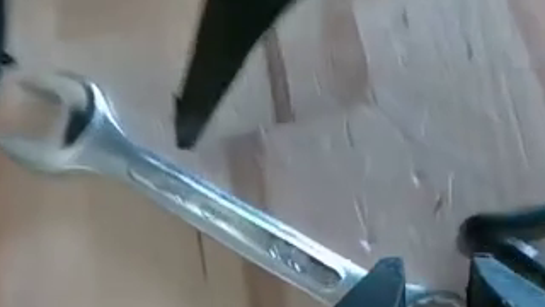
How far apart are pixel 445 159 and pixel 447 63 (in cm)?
2.8

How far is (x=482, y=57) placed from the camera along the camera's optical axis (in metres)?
0.15

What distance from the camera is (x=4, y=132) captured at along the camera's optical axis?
17.2cm

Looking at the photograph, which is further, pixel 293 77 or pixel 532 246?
pixel 293 77

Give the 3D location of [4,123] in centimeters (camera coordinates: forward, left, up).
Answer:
(17.3, 7.3, 0.8)

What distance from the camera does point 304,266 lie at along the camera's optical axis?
13.8 centimetres

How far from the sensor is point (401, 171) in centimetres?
14.1

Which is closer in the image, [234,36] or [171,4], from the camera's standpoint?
[234,36]

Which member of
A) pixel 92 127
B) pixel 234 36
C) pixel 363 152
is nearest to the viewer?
pixel 234 36

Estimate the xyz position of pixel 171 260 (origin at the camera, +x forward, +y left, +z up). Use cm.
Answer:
(14.7, 2.5, -2.7)

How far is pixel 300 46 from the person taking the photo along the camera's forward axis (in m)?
0.16

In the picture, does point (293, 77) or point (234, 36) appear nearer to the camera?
point (234, 36)

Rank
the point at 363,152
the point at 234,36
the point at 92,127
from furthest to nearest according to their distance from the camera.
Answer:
the point at 92,127, the point at 363,152, the point at 234,36

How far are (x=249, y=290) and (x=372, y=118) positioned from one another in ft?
0.18

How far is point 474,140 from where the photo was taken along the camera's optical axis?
0.455 feet

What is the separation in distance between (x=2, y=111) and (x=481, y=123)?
13.4cm

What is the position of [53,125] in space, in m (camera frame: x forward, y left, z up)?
(0.169, 0.059, 0.007)

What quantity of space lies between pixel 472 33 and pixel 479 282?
0.278 feet

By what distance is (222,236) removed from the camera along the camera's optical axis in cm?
14.6

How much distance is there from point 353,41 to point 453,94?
33 mm

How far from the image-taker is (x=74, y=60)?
17.6 cm

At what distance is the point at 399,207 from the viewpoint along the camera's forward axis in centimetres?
13.7

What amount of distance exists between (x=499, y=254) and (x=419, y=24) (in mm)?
71
